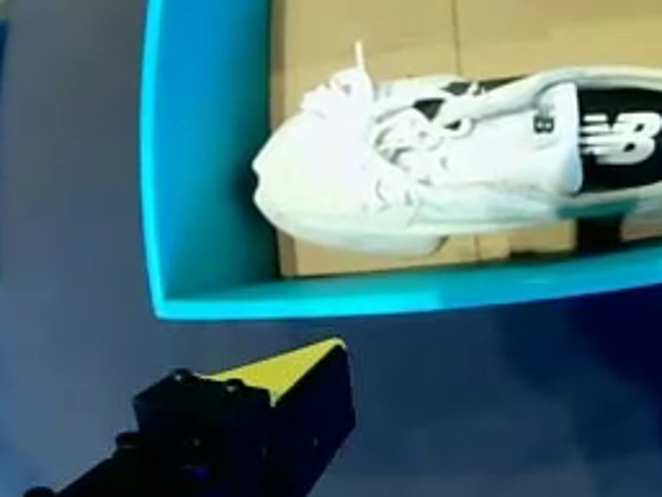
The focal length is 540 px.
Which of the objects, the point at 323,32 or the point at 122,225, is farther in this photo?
the point at 122,225

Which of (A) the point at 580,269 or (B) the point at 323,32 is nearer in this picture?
(A) the point at 580,269

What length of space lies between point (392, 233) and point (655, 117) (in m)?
0.161

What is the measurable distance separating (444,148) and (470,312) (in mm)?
138

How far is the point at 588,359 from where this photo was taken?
0.326 meters

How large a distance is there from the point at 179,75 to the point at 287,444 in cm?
24.7

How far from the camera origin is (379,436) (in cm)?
38.5

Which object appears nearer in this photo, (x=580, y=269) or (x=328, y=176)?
(x=580, y=269)

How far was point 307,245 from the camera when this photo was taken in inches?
15.42

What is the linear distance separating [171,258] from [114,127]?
24.5 centimetres

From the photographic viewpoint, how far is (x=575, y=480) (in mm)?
334

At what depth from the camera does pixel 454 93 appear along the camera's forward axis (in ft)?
0.870

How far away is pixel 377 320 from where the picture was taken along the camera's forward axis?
0.379 metres

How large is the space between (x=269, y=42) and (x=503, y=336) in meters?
0.274

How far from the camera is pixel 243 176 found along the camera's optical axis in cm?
36.5

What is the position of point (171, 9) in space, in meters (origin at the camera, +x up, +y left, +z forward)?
(0.126, 0.101, 0.283)

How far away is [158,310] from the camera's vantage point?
277 mm

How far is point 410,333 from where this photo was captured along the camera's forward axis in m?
0.371

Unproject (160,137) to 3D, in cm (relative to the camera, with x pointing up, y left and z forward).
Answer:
(5.3, 9.5, 28.1)

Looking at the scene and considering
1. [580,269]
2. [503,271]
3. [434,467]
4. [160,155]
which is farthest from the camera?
[434,467]

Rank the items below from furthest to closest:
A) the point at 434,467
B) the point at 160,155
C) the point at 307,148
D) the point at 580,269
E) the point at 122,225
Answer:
the point at 122,225 → the point at 434,467 → the point at 307,148 → the point at 160,155 → the point at 580,269

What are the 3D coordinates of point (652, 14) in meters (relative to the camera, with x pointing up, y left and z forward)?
(0.158, -0.210, 0.292)

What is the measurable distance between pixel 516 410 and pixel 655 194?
0.189 metres
